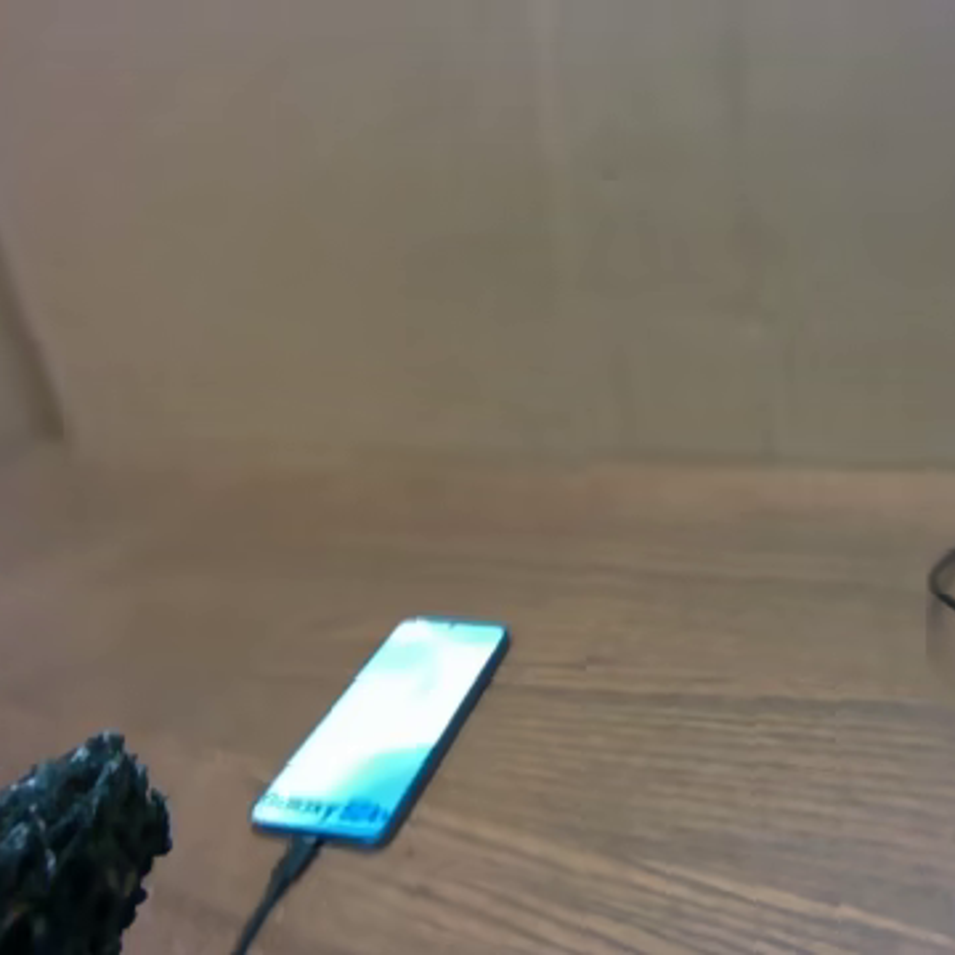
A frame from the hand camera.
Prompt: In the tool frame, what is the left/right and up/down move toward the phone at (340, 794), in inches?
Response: The gripper should go 4.5 inches to the left and 9.2 inches down.

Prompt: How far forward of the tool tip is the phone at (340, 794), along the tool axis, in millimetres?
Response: 233 millimetres ahead.

